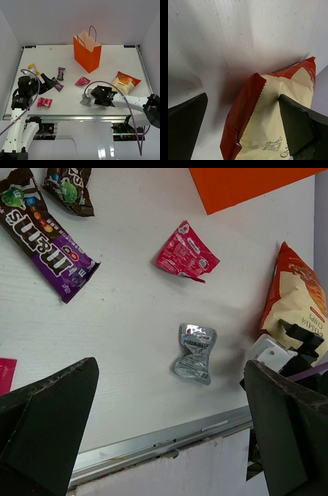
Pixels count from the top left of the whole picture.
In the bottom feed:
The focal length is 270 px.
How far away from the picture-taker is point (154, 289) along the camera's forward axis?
0.397 m

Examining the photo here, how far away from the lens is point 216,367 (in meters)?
0.489

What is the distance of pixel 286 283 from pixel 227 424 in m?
0.310

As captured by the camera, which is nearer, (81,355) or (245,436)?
(81,355)

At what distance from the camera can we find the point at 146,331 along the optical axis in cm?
39.0

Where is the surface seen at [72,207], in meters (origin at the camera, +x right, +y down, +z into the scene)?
(-0.102, -0.138, 0.304)

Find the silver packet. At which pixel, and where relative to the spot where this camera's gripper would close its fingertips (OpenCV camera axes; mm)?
[196, 352], offset (49, 15, 279)

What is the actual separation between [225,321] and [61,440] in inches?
16.85

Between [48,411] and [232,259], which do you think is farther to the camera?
[232,259]

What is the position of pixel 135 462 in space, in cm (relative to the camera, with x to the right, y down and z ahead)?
(-4.1, 19.0, 38.8)

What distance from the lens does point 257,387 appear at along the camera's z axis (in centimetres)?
12.3

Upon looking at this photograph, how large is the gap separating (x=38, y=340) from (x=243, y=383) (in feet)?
1.139

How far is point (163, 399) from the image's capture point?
0.410 meters

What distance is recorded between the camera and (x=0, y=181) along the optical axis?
25.4 cm

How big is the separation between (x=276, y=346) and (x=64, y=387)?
307 mm

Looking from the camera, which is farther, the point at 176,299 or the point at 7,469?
the point at 176,299

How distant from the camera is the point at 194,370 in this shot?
1.403ft

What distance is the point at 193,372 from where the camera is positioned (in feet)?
1.407
